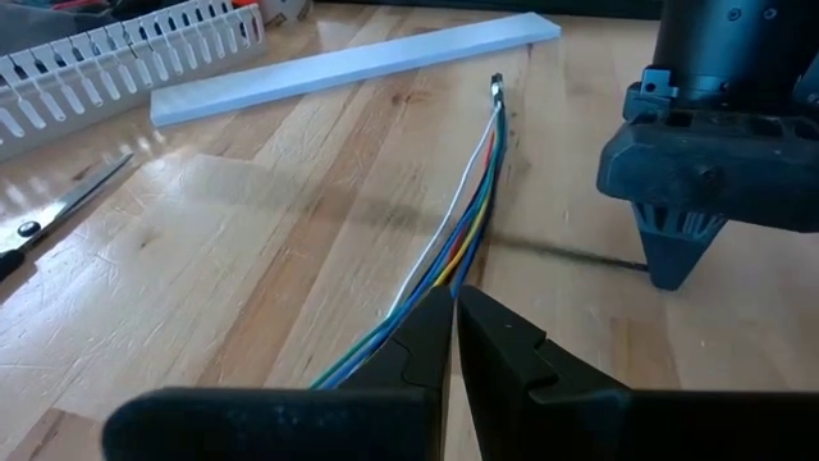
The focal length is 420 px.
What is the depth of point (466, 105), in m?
0.34
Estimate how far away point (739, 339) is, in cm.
19.1
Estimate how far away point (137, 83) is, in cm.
34.9
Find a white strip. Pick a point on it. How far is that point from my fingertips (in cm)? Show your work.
Where the fingertips would meet: at (450, 306), depth: about 11.0 cm
White strip: at (188, 101), depth: about 34.4 cm
Ahead = object depth - fingertip depth = 34.4 - 11.0 = 23.4 cm
Right of the fingertips: about -19.7 cm
Down from the fingertips: about -13.0 cm
Straight-line distance = sqrt(ahead^2 + right^2 + down^2) = sqrt(23.4^2 + (-19.7)^2 + (-13.0)^2) = 33.2 cm
